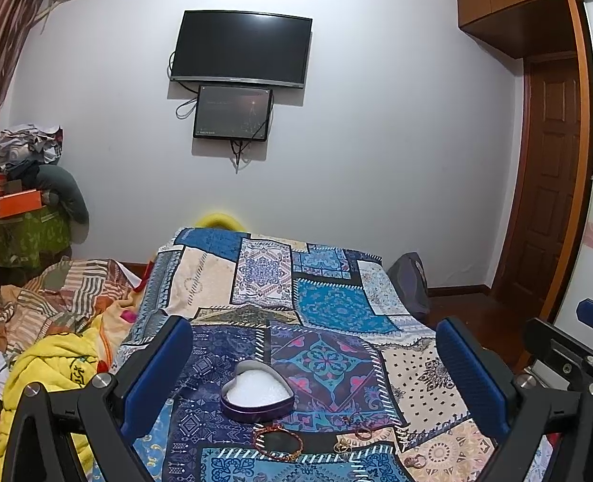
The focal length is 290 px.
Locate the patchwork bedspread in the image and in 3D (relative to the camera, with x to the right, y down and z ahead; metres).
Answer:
[337, 310], at (0.111, 0.191, 0.783)

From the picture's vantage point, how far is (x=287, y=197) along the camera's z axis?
1638 mm

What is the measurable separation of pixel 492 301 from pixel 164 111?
265.3 cm

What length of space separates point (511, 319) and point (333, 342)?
198.7cm

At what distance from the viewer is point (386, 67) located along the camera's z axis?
147.3 cm

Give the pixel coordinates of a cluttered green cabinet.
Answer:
(26, 233)

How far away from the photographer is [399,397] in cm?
40.8

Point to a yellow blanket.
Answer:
(52, 366)

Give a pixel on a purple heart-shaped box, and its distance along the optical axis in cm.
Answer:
(258, 396), 35.6 cm

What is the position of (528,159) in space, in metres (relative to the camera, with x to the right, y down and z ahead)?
(1.727, -0.610, 1.610)

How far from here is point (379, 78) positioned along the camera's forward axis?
4.893 feet

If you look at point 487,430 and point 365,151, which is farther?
point 365,151

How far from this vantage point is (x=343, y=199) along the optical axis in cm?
168.9

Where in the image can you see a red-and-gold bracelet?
(277,440)

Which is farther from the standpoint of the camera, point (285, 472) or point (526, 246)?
point (526, 246)

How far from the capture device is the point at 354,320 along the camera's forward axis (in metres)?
0.73

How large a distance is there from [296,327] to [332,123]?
1.31 meters

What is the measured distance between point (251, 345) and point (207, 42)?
1506 millimetres

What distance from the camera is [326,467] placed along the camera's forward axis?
0.888ft

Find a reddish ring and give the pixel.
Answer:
(363, 431)

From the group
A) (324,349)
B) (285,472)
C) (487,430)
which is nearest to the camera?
(487,430)

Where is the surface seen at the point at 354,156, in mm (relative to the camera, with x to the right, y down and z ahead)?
(335, -487, 1619)

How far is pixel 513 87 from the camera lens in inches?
63.29
